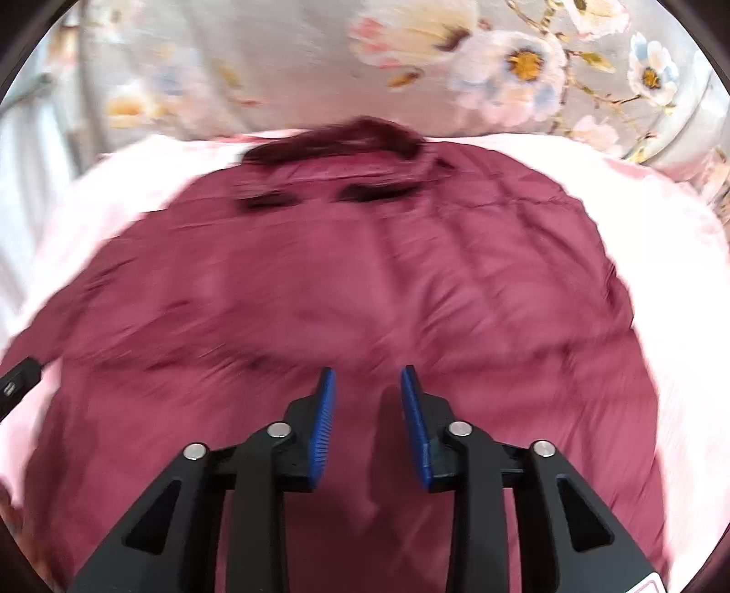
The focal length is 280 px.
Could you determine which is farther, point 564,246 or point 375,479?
point 564,246

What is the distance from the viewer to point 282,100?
36.6 cm

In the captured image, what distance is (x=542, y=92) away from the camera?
0.298 meters

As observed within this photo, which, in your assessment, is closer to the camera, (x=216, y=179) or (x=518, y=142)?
(x=216, y=179)

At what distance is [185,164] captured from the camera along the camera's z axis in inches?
14.71

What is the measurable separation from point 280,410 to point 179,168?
466mm

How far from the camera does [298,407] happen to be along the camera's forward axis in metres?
0.090

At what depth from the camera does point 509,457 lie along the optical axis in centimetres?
6.7

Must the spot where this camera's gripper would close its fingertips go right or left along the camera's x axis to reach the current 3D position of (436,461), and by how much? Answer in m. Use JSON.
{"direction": "right", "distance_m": 0.018}

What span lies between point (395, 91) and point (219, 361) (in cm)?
42.1

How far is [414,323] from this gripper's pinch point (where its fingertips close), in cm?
4.7

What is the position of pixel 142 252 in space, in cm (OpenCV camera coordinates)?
(-24.2, -5.8, 22.9)

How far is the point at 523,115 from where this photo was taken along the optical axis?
1.149ft

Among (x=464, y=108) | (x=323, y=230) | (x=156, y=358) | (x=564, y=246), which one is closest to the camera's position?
(x=156, y=358)

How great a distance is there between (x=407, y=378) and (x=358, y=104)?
0.435 metres

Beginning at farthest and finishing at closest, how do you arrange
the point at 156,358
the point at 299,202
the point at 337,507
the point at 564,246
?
the point at 299,202 → the point at 564,246 → the point at 156,358 → the point at 337,507

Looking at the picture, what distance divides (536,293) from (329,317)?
5.27 inches

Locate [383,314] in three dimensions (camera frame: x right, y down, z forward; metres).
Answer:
(0.009, 0.005, 0.165)

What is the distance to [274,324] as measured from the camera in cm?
16.7

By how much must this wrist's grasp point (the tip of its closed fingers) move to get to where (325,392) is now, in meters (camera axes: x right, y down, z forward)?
(-0.016, -0.005, -0.029)

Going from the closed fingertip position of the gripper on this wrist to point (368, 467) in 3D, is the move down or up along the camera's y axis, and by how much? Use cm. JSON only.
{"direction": "down", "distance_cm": 3.4}

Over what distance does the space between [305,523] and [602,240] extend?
281mm

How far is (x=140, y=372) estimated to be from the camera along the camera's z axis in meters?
0.141

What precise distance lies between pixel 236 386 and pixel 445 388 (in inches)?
4.36

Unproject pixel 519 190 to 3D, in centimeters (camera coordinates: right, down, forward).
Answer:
(14.0, -10.5, 21.7)

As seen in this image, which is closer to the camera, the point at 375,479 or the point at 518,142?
the point at 375,479

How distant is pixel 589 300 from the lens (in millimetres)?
156
